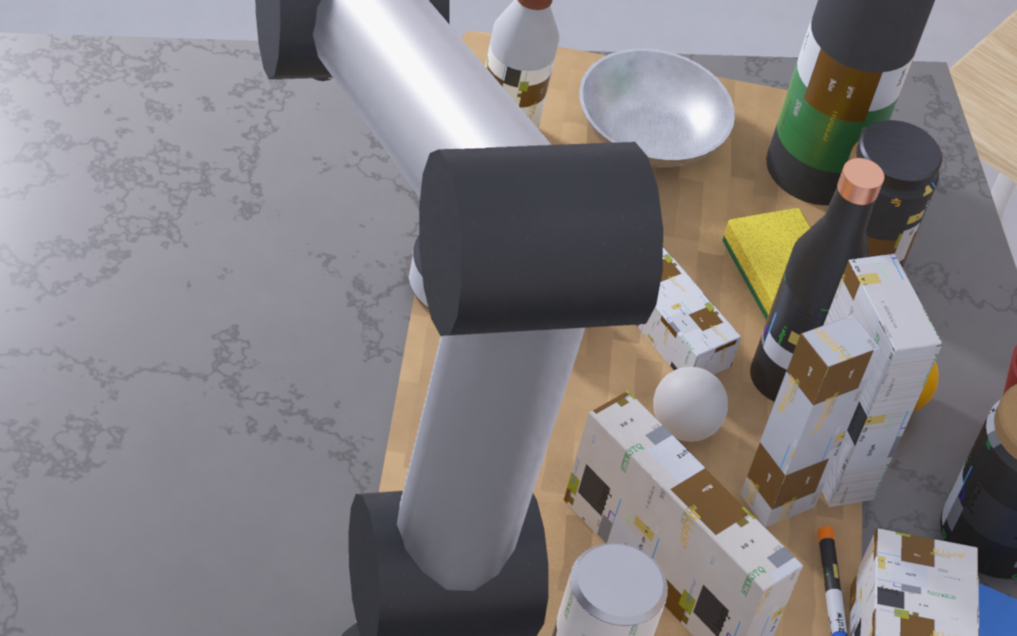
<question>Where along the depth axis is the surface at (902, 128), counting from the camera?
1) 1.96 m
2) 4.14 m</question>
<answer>1) 1.96 m</answer>
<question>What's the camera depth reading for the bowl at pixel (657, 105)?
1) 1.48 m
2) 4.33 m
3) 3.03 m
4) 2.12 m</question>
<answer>4) 2.12 m</answer>
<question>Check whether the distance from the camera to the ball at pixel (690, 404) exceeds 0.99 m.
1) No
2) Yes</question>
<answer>2) Yes</answer>
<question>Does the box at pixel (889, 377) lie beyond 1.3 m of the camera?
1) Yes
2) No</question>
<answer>1) Yes</answer>
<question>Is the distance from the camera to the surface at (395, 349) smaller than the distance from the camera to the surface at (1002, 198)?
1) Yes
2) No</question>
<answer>1) Yes</answer>
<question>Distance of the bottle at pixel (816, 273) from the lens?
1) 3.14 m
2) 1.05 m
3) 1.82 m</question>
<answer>3) 1.82 m</answer>
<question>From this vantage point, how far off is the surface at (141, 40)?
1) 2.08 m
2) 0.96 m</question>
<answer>1) 2.08 m</answer>
